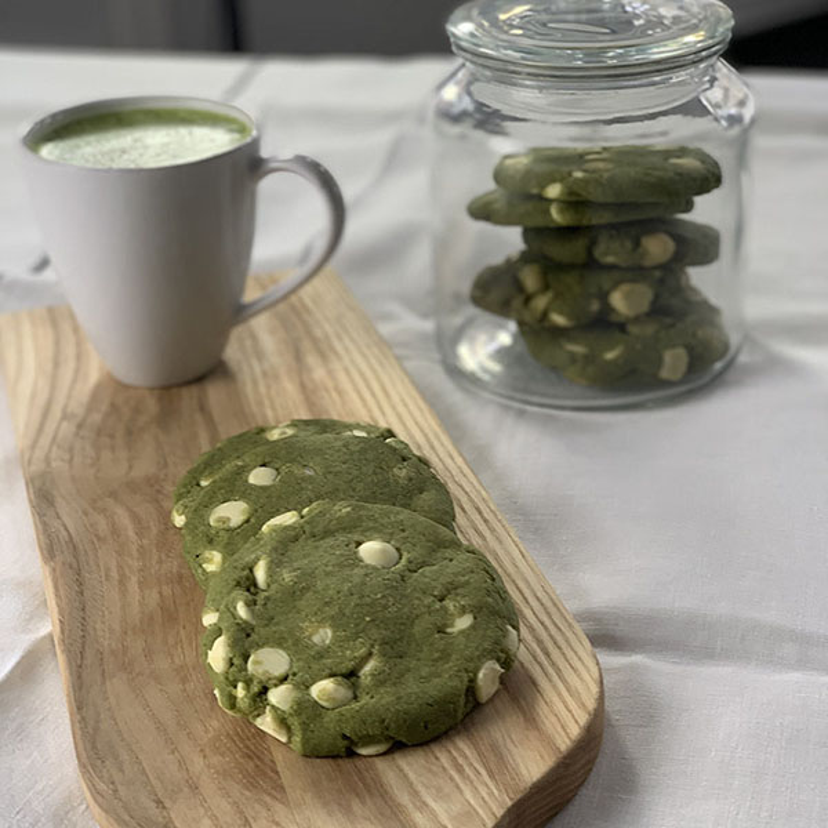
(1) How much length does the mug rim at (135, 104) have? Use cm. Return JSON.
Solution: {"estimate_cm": 8.8}
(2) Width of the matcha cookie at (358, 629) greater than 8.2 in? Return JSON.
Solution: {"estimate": false}
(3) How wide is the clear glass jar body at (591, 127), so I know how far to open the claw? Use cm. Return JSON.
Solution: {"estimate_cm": 12.5}
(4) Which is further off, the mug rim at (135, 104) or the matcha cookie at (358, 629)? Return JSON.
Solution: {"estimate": "mug rim"}
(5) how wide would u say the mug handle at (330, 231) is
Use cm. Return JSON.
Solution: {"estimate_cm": 3.8}
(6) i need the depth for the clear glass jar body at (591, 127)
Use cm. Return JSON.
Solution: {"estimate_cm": 68.1}
